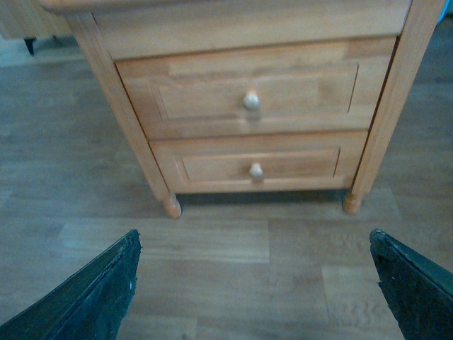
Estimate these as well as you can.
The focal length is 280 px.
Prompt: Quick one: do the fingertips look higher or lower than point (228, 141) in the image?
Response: lower

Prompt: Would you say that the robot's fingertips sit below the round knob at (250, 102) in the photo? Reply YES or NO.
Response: YES

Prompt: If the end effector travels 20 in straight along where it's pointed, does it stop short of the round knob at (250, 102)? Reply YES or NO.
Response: NO

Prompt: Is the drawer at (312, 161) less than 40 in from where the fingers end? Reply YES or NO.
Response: YES

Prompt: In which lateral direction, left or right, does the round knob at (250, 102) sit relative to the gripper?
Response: right

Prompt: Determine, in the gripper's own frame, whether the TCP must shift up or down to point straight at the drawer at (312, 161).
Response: down

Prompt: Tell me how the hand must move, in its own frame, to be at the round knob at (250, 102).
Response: 1.0 in to the right, 1.8 in down, 13.1 in forward

